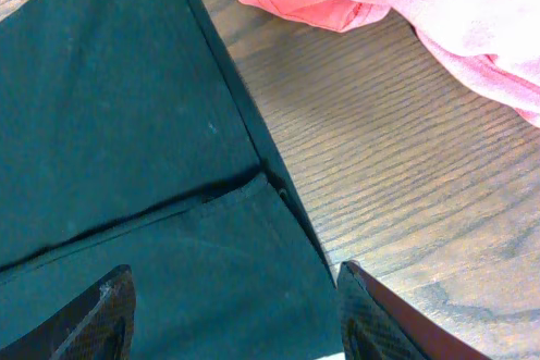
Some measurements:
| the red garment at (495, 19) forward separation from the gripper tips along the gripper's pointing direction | 13.4 cm. |
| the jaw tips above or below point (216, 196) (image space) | Below. |
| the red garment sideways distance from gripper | Right 14.1 cm. |
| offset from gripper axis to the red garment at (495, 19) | Right 14.1 cm; up 6.3 cm. |
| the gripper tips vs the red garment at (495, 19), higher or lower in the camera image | Lower. |
